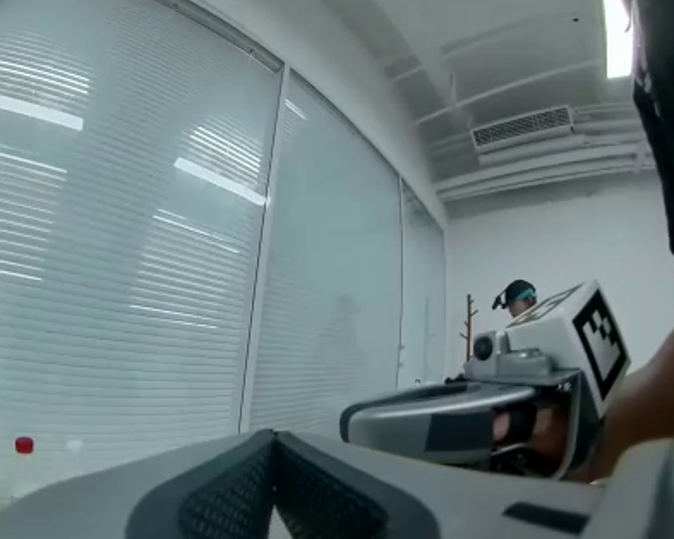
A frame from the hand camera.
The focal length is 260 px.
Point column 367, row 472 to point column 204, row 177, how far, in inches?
Roughly 33.1 inches in a straight line.
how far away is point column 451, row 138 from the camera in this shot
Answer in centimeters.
Looks like 266.7 centimeters.
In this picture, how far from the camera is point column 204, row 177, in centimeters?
Roughly 71.2 centimeters.
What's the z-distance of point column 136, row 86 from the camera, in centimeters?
Roughly 55.7 centimeters.
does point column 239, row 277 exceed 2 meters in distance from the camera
No
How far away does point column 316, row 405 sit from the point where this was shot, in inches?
I'd estimate 36.5 inches.
